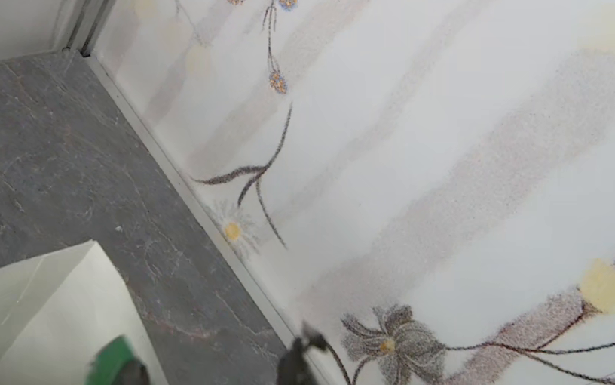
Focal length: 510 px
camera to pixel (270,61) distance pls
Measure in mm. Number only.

529

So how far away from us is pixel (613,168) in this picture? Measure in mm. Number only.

434

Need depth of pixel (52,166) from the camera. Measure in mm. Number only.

497

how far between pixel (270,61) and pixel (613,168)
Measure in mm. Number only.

297

